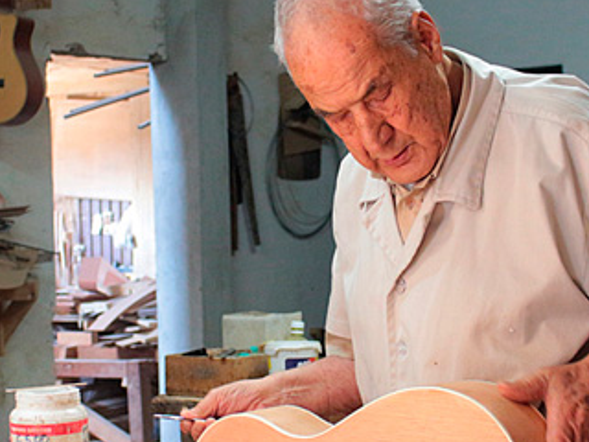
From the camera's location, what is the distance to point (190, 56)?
6.55 m

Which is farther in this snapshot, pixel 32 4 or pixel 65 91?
pixel 65 91

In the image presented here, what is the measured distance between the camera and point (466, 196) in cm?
169

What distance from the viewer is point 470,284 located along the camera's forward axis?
66.0 inches

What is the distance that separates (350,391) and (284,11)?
2.30ft

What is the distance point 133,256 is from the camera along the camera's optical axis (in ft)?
37.3

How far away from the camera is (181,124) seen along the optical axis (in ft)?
21.6

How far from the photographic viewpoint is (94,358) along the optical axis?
7099 millimetres

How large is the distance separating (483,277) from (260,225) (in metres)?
5.60

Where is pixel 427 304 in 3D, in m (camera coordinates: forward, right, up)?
(1.72, 0.19, -0.12)

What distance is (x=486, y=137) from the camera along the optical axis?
1691 millimetres

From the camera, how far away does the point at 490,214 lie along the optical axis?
5.51 ft

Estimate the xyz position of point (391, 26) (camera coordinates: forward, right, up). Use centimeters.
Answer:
(163, 13, 26)

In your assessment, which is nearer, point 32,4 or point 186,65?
point 32,4

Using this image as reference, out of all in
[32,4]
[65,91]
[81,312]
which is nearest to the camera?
[32,4]

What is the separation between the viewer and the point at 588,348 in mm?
1673

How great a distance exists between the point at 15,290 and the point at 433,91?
4.02m

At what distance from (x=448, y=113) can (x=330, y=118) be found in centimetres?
17

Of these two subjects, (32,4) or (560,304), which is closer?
(560,304)

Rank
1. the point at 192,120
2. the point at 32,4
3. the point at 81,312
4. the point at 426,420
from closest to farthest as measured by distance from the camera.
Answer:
the point at 426,420 → the point at 32,4 → the point at 192,120 → the point at 81,312

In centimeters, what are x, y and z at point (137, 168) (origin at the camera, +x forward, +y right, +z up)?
(1145, -152, 51)

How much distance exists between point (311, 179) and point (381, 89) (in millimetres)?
6081

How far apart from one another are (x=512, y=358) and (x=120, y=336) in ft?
19.6
